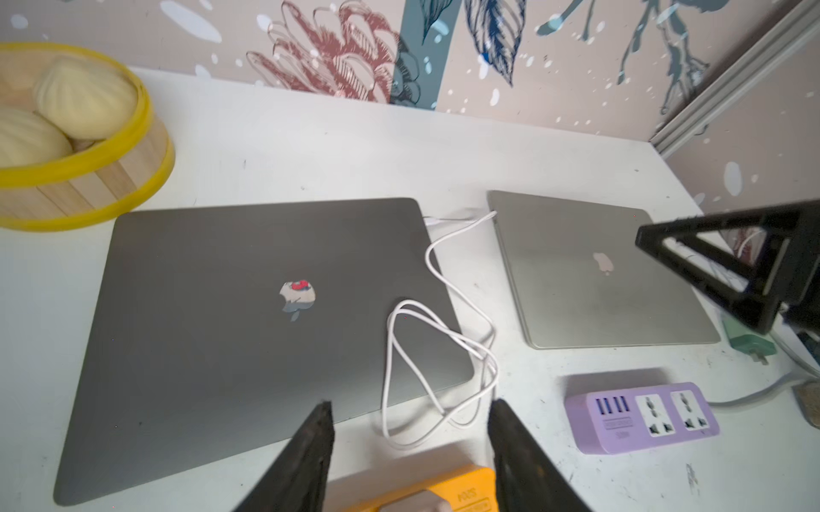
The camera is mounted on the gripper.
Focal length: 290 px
**Question:** Work out where to send the fingers, relative to themselves, to reach the purple power strip.
**Answer:** 204 millimetres right, 171 millimetres down, 113 millimetres forward

**Question:** Camera view: the silver laptop at 596,295 left or right of the gripper?
**Answer:** right

**Question:** How far ahead of your fingertips is the silver laptop at 596,295, counting only the way the gripper faces?
**Answer:** ~241 millimetres

